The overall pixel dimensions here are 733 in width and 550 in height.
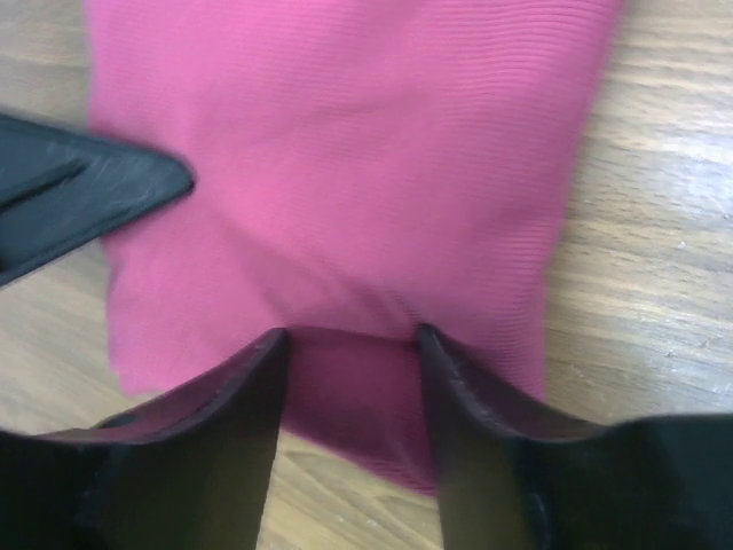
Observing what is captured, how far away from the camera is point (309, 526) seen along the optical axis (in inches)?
7.75

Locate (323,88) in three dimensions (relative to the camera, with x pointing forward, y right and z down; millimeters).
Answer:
(139, -14, -58)

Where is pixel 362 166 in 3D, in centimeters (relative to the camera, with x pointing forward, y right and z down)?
(14.1, -0.2, -3.5)

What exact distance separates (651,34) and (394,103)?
0.068 metres

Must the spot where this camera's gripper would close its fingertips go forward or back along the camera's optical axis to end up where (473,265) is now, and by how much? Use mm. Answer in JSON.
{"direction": "back", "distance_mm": 20}

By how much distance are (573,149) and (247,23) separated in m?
0.107

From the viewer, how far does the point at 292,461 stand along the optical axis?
0.194 metres

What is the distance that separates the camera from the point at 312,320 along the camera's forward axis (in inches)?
6.11

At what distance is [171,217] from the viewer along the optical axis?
0.587 ft

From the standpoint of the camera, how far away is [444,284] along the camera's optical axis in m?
0.133

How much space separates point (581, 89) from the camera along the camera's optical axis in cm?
11.5

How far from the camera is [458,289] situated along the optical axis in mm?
132

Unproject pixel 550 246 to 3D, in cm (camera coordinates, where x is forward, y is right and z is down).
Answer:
(12.4, 5.0, -0.9)

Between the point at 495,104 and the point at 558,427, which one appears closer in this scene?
the point at 558,427

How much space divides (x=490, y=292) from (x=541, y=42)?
0.066 meters

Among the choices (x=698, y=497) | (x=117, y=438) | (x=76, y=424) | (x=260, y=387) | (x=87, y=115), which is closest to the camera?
(x=698, y=497)

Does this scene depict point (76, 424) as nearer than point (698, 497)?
No

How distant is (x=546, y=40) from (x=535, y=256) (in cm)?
5.5

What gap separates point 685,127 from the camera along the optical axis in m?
0.115

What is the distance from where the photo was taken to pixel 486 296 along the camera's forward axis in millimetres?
129

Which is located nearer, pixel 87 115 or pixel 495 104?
pixel 495 104

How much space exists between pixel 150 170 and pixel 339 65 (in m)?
0.082

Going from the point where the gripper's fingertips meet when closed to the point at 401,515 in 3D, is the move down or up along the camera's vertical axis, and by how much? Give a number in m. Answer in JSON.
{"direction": "down", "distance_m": 0.073}

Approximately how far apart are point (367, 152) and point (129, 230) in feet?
0.370

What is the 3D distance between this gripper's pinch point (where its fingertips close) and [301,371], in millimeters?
22

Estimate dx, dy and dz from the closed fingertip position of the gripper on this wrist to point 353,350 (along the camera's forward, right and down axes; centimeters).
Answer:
(0.2, 0.0, 0.5)

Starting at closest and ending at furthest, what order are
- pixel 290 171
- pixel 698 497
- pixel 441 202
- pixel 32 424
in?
1. pixel 698 497
2. pixel 441 202
3. pixel 290 171
4. pixel 32 424
